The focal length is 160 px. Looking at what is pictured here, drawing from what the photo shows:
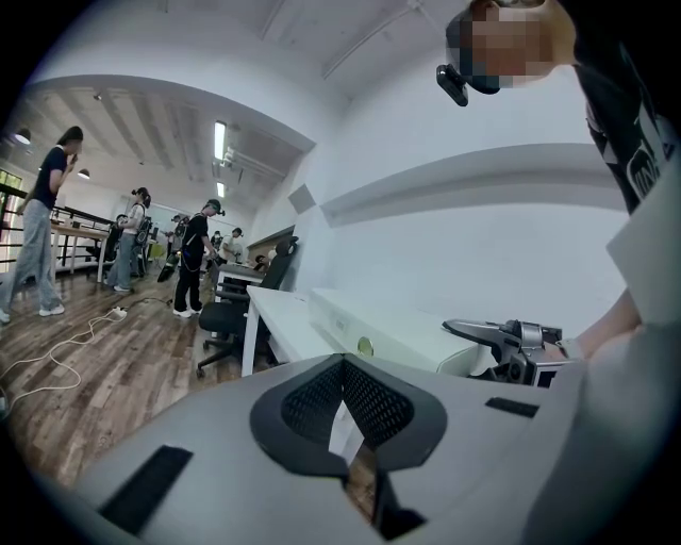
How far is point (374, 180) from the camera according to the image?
856 millimetres

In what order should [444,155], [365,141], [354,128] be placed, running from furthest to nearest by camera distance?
[354,128]
[365,141]
[444,155]

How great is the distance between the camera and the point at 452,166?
0.562 meters

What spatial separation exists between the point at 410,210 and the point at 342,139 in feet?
3.730

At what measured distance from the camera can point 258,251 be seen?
13.670 feet

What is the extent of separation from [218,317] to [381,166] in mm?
1484

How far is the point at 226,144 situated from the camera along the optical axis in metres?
2.125

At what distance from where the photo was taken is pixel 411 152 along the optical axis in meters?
0.680

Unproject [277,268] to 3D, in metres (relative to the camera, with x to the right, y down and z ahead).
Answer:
(-0.549, -0.043, 1.336)

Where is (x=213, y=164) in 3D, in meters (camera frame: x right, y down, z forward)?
(-2.873, -2.469, 2.648)

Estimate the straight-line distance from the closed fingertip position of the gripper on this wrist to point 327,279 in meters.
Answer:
1.219

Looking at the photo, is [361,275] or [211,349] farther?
[211,349]

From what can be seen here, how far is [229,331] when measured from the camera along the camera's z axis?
1003 millimetres

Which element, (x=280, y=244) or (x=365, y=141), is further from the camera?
(x=280, y=244)

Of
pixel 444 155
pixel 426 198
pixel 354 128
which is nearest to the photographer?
pixel 444 155

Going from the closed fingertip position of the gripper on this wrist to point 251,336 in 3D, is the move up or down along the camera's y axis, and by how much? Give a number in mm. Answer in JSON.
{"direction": "down", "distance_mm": 304}

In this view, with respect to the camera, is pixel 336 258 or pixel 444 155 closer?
pixel 444 155

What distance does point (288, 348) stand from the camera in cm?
27.7

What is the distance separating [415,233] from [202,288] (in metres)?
4.453

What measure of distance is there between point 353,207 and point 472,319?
1.080 m

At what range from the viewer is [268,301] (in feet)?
1.882

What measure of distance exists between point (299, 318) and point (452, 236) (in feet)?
2.339

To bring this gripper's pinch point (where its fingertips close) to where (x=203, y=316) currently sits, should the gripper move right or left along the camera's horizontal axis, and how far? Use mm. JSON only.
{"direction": "left", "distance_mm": 986}

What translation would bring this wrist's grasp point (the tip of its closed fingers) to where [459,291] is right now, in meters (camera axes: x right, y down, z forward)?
(0.484, 0.019, 0.471)

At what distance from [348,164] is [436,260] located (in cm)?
98.8

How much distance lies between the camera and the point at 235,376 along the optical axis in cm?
103.6

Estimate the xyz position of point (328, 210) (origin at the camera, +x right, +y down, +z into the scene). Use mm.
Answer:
(-113, -570, 1383)
